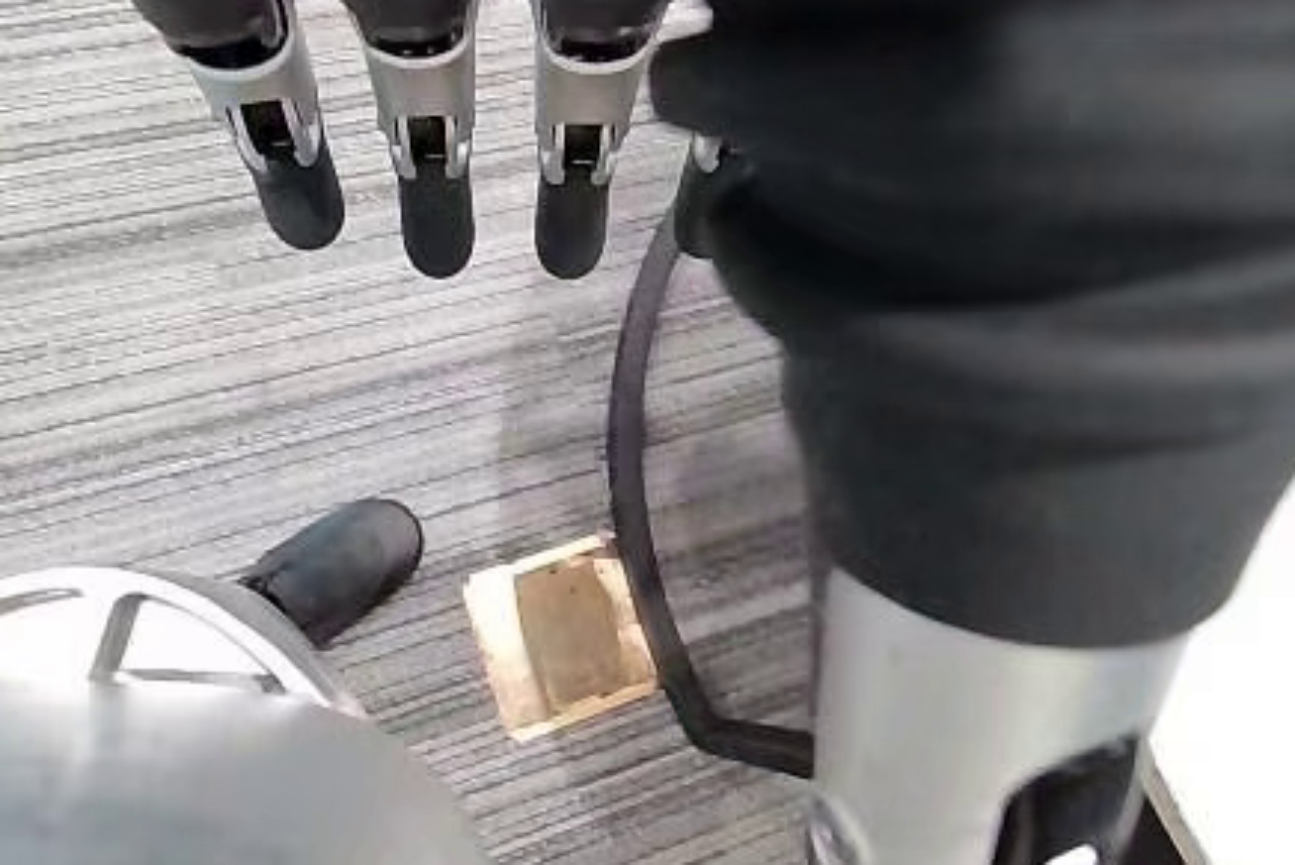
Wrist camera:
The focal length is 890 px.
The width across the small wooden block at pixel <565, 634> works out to 11 cm.
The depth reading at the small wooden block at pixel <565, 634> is 60 cm.
